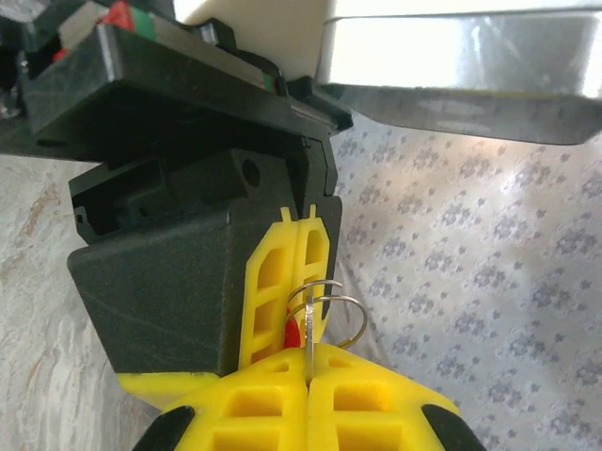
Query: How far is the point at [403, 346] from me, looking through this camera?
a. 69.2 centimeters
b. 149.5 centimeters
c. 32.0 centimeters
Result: a
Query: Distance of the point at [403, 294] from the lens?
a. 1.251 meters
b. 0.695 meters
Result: b
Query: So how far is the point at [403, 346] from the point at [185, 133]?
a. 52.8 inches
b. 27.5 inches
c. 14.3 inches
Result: b
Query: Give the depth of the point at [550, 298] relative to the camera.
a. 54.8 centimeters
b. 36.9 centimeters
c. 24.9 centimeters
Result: a
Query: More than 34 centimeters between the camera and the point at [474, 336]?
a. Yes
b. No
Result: a
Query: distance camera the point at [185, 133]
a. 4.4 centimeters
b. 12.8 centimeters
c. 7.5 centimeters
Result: c
